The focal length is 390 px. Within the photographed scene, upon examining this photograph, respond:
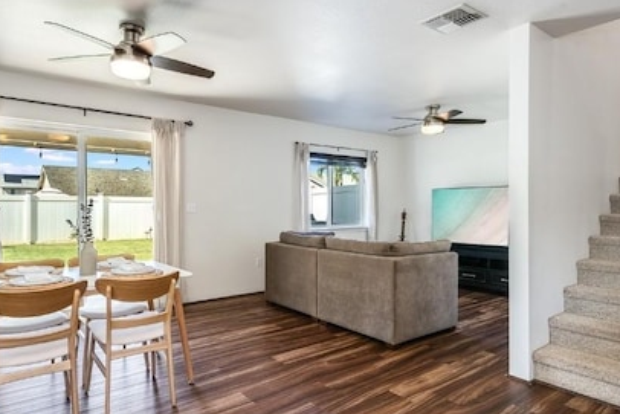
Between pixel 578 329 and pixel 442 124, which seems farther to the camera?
pixel 442 124

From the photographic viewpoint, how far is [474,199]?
6.50m

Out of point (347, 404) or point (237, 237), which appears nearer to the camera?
point (347, 404)

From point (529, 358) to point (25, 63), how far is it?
487 centimetres

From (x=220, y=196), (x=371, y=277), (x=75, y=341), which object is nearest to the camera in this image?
(x=75, y=341)

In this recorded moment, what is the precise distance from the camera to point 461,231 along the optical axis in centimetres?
654

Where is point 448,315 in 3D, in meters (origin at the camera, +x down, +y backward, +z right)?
(1.06, -4.02, 1.33)

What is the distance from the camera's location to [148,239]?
15.6ft

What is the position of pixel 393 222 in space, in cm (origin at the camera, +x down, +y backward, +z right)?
(28, -763, 153)

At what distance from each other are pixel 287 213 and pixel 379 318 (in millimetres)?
2710

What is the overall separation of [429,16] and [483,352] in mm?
2737

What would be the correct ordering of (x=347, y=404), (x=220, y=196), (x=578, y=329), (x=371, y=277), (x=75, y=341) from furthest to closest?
(x=220, y=196) → (x=371, y=277) → (x=578, y=329) → (x=347, y=404) → (x=75, y=341)

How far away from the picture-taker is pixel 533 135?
2965mm

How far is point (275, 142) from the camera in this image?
5.85 metres

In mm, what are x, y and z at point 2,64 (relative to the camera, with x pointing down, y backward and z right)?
(-1343, -3435, -2914)

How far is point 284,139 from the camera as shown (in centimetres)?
597

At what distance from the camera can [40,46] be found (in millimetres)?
3033

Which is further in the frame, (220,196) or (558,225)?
(220,196)

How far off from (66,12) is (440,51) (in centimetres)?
292

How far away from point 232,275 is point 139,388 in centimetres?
271

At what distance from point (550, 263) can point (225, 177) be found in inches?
148

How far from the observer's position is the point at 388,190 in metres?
7.59

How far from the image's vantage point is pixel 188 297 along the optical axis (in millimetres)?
4916
